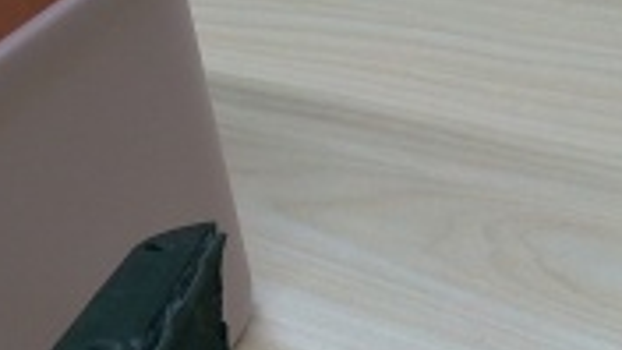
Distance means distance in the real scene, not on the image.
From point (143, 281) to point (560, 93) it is twenty-five centimetres.
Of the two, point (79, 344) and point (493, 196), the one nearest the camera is point (79, 344).
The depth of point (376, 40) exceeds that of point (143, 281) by twenty-six centimetres.
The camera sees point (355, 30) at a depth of thirty-six centimetres.
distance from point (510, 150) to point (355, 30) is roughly eleven centimetres
